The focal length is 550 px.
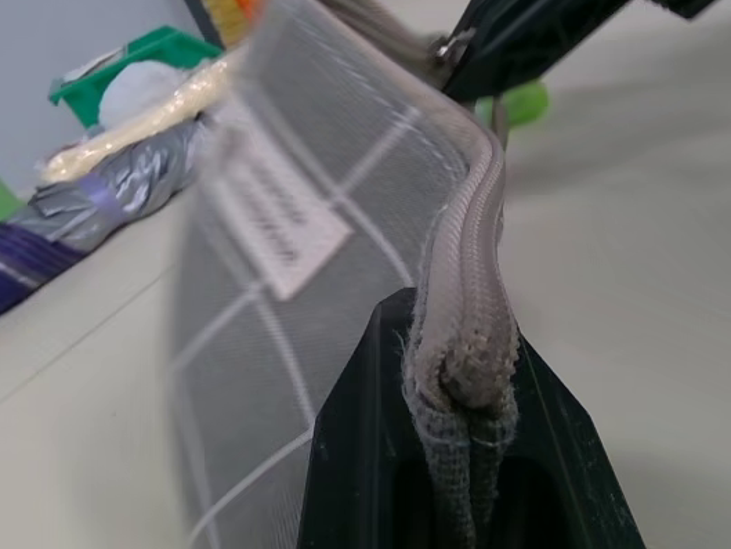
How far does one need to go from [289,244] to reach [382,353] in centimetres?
7.5

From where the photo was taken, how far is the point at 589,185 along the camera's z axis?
0.697 feet

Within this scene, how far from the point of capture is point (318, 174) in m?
0.137

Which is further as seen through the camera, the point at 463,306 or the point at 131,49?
the point at 131,49

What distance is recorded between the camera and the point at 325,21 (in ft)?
0.425

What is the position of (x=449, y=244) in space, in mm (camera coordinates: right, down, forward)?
(11, -4, 74)

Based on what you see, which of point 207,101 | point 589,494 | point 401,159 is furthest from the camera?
point 207,101

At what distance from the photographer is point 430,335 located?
0.062 metres

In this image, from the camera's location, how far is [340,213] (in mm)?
127

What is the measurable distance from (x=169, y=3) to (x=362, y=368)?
0.976 metres

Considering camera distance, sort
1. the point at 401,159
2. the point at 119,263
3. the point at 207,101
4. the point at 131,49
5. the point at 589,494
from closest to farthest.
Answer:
the point at 589,494, the point at 401,159, the point at 119,263, the point at 207,101, the point at 131,49

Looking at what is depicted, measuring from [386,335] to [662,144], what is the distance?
0.635 ft

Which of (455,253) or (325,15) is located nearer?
(455,253)

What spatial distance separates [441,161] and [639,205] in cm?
12.3

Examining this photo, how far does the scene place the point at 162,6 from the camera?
2.856 ft

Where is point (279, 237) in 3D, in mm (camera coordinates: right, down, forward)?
(-22, -10, 145)

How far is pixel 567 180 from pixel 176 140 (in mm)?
287

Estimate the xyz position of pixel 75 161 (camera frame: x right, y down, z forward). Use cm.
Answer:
(-21.0, -8.2, 40.0)

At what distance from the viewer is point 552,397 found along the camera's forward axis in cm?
6.5

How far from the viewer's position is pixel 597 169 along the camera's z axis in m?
0.219

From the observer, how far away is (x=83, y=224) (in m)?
0.361

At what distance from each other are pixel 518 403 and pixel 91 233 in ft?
1.197

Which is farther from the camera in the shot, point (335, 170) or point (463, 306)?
point (335, 170)
